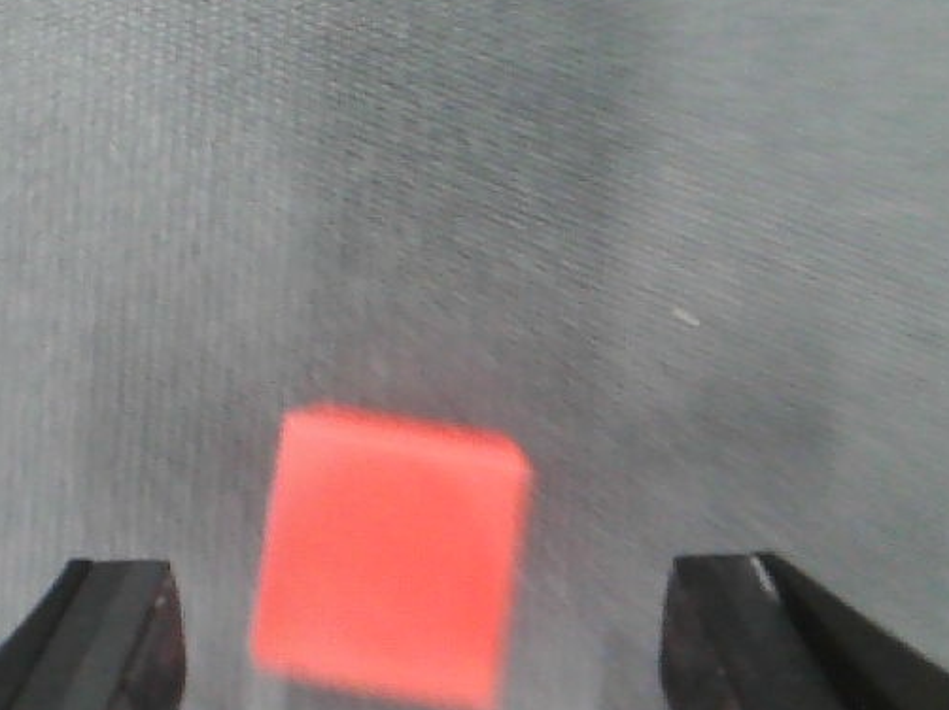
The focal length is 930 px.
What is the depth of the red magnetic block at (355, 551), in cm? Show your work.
Physical size ≈ 3.3 cm
Opposite edges: (266, 538), (515, 575)
Size in the image = √((515 − 266)² + (575 − 538)²) = 252 px
Distance from the camera = focal length × physical size ÷ size in the image = 930 × 3.3 ÷ 252 = 12.2 cm
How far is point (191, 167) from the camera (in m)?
0.158
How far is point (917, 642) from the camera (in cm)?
15.3
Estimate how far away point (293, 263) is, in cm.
15.8
